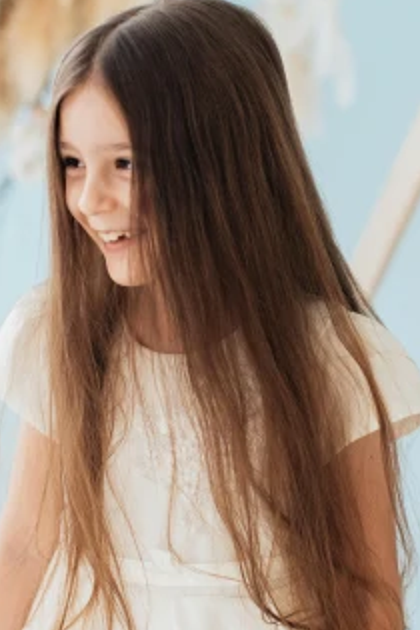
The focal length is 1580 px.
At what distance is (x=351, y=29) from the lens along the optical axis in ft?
8.20

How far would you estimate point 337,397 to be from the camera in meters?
1.16

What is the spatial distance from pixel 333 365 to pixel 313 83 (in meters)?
1.09

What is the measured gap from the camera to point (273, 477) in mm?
1145

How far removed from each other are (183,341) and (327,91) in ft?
4.76

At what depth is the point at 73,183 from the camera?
1.16m

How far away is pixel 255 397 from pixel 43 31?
1140 millimetres

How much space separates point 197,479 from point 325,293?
0.17 m

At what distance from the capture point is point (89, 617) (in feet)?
3.95

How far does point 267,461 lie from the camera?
3.76 ft

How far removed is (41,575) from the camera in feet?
4.15

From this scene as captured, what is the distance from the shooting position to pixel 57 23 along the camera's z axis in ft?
7.13

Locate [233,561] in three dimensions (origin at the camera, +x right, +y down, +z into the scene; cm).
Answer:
(2, 18, 118)

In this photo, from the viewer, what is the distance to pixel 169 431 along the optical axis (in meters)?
1.18

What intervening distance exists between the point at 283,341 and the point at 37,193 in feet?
5.52

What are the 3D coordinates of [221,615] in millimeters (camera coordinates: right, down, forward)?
(8, 222, 1188)

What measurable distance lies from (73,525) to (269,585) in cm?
15

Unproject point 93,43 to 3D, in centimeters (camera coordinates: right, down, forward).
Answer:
(-8, -19, 112)
